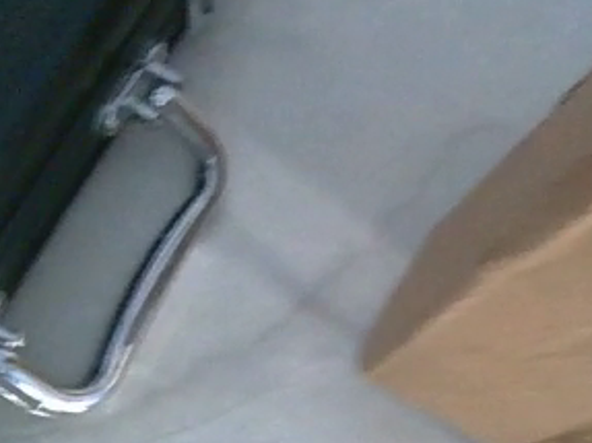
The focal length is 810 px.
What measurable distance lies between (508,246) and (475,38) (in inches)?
7.28

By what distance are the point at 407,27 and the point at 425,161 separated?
0.196 ft

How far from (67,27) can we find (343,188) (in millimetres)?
104

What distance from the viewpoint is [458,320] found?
0.584 feet

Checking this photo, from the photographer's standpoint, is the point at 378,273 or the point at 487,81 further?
the point at 487,81

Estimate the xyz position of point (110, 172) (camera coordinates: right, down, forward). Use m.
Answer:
(-0.061, -0.016, 0.275)

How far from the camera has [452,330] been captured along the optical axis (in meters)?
0.18

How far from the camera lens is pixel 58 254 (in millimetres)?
261

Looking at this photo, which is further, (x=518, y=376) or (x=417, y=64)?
(x=417, y=64)

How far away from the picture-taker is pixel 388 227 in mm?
278

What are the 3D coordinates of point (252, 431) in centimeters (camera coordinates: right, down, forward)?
(-1.3, 6.4, 24.1)

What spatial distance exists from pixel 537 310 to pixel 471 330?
0.02m

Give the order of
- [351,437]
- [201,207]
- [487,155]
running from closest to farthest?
1. [351,437]
2. [201,207]
3. [487,155]

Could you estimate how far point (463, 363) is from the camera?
0.641 ft

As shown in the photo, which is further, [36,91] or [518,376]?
[36,91]

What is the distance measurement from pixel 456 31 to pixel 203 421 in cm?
18.1

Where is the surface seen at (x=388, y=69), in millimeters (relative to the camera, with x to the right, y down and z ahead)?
(35, -56, 310)

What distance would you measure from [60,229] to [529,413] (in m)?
0.16

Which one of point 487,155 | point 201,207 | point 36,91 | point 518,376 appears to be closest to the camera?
point 518,376

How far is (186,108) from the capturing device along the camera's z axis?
0.26 metres

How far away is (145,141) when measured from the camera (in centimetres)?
28.2

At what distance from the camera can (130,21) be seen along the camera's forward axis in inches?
9.61

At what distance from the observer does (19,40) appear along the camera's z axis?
0.723ft
